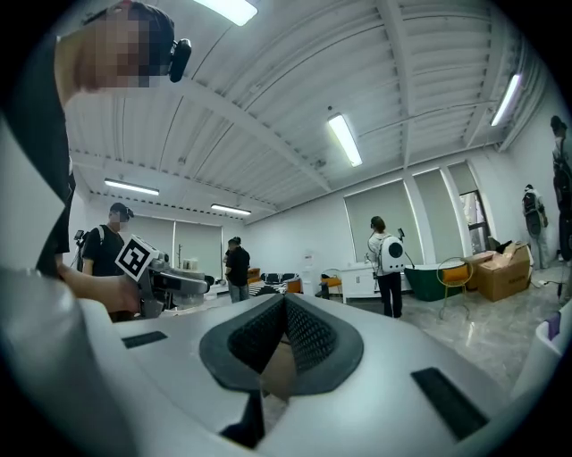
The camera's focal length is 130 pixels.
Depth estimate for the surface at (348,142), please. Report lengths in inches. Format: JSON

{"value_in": 62.7}

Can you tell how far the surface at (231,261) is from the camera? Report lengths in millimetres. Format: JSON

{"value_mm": 2200}

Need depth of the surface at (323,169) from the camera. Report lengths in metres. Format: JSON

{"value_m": 2.766}

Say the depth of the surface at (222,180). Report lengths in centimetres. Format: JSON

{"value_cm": 279.9}

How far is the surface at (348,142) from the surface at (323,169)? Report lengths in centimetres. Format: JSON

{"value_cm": 117.9}

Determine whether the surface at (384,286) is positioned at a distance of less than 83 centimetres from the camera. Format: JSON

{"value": false}

